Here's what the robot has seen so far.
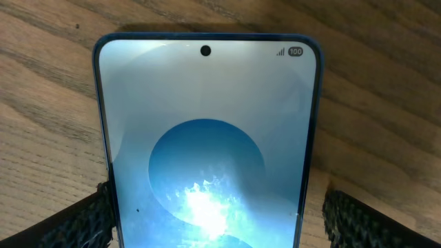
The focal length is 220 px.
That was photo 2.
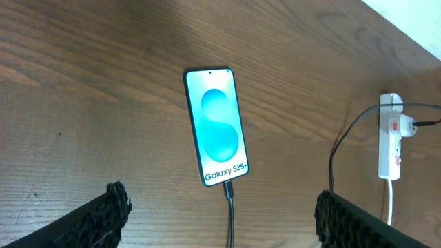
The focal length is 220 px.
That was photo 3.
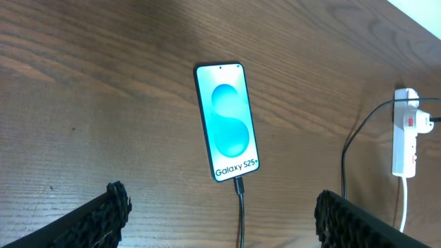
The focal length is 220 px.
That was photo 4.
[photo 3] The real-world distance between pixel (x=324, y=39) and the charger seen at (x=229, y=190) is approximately 14 inches.
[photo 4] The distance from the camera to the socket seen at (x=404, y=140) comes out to 20 inches.
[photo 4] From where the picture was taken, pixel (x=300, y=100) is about 15 inches away.
